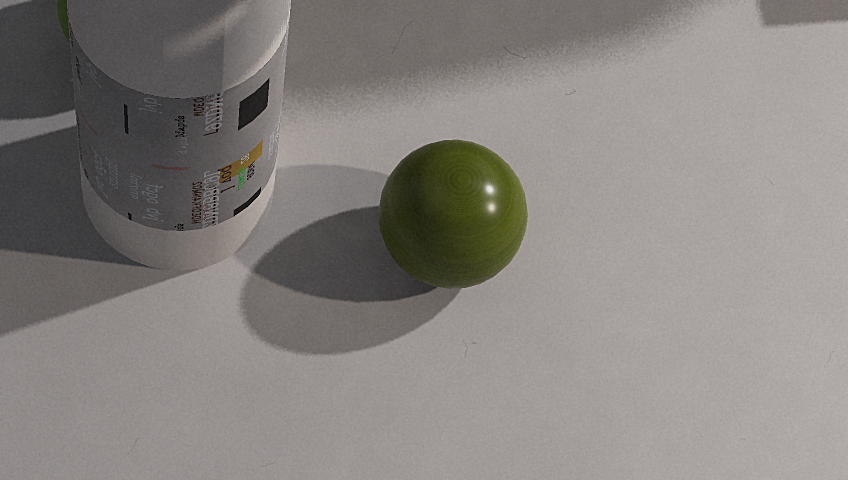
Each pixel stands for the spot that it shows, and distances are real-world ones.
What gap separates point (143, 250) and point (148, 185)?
0.065m

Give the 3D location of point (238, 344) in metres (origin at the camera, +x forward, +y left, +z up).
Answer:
(0.966, 0.083, -0.047)

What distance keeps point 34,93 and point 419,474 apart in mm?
256

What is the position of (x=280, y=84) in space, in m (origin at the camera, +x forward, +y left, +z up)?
(0.894, 0.059, 0.064)

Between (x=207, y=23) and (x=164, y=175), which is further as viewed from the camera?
(x=164, y=175)

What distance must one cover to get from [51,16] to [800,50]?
36.5 centimetres

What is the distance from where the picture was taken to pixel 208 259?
97.6cm

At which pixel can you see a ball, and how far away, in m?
(453, 214), 0.936 m

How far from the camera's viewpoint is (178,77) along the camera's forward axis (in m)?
0.827

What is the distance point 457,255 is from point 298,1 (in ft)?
0.591

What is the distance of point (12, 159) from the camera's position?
996 mm

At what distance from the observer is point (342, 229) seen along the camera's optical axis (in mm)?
997

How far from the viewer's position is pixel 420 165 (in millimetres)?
948

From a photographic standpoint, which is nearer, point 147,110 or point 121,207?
point 147,110

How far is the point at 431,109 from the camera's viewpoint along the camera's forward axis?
1.031 metres

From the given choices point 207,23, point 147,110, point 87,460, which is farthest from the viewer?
point 87,460

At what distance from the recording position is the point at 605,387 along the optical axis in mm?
976

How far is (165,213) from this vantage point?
0.929 metres
